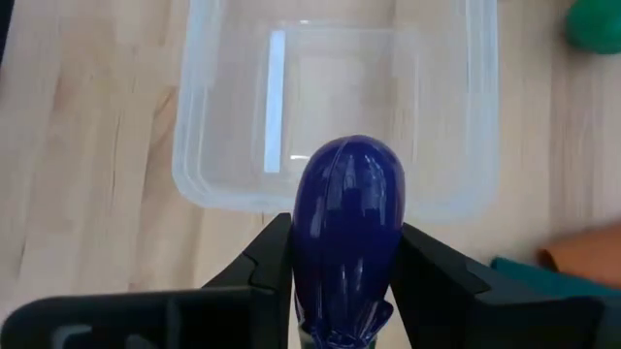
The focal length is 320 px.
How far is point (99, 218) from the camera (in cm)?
24.6
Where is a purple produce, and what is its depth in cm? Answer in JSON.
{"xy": [349, 209], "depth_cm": 8.1}
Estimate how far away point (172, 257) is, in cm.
23.6
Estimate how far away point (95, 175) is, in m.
0.251
